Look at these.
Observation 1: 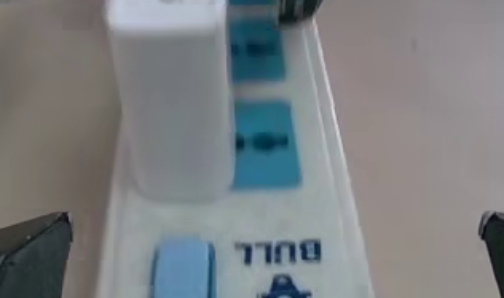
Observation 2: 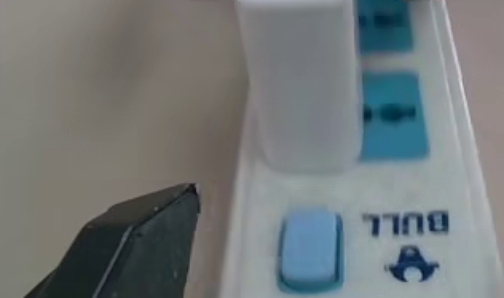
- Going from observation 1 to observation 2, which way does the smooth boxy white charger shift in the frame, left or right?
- Right.
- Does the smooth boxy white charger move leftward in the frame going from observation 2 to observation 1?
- Yes.
